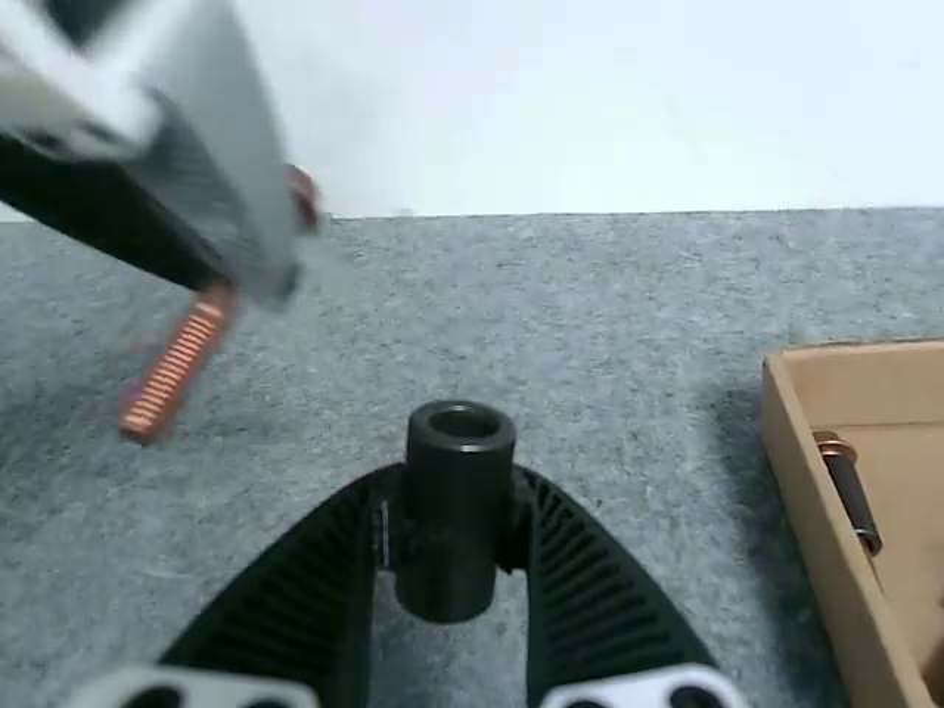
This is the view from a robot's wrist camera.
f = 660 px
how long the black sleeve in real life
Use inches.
1.6 in.
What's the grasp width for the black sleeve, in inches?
0.9 in.
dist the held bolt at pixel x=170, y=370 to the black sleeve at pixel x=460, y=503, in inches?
2.5 in.
